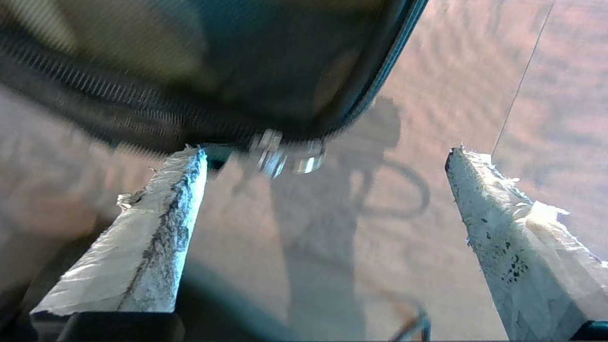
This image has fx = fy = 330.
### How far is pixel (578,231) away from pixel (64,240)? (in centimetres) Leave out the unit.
55.5

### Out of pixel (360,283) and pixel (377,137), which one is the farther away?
pixel (360,283)

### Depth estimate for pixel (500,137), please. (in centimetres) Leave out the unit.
25.3

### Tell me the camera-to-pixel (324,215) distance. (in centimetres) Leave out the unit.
32.1

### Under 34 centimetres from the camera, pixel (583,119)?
Yes.

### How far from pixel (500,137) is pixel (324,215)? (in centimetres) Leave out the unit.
16.3

